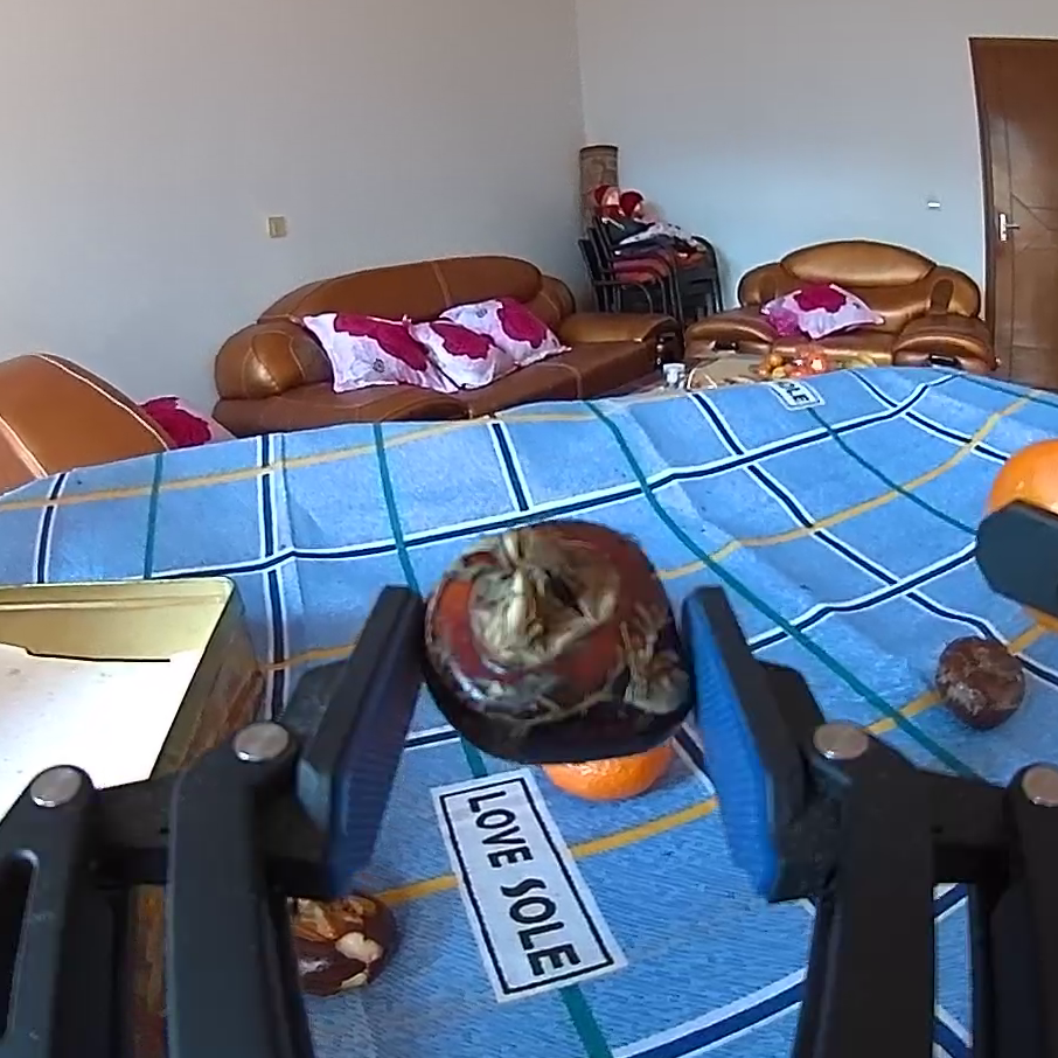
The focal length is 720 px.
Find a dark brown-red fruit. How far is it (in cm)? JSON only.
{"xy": [555, 628], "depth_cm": 10.1}
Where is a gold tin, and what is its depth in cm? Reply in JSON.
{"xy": [71, 603], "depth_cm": 28.8}
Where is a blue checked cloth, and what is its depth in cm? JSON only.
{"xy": [805, 470], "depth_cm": 45.4}
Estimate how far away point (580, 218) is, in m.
4.574
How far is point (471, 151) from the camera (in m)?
3.690
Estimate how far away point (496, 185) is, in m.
3.880
